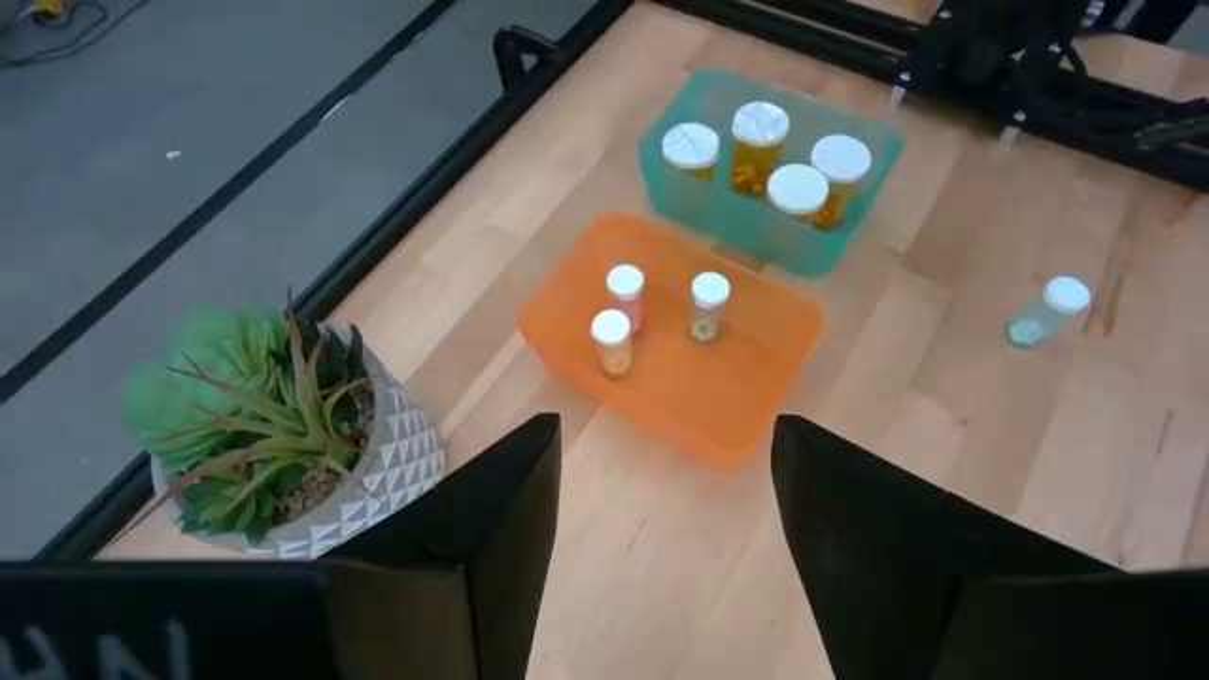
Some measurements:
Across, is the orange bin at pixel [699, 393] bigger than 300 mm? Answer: No
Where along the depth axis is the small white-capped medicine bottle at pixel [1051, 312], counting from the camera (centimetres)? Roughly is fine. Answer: Approx. 42 cm
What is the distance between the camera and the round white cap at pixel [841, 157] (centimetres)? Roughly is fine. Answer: Approx. 48 cm
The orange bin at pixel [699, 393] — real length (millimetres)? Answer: Approx. 195 mm
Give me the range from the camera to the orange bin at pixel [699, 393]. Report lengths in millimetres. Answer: Approx. 465 mm
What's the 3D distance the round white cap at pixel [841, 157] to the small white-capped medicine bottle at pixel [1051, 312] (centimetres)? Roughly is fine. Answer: Approx. 19 cm
